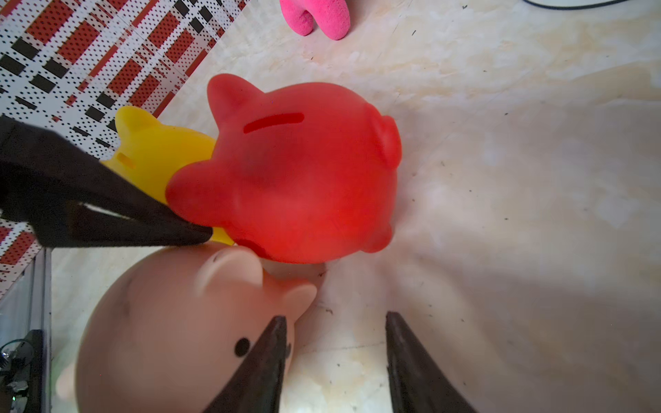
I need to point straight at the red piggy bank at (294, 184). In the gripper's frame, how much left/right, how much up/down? Left: 1.8 centimetres; up: 4.9 centimetres
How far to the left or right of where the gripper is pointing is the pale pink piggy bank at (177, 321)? Left: 6.7 centimetres
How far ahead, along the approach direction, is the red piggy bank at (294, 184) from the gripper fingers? 3.3 centimetres
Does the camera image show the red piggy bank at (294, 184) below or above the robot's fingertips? Above
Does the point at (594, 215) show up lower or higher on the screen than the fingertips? Higher
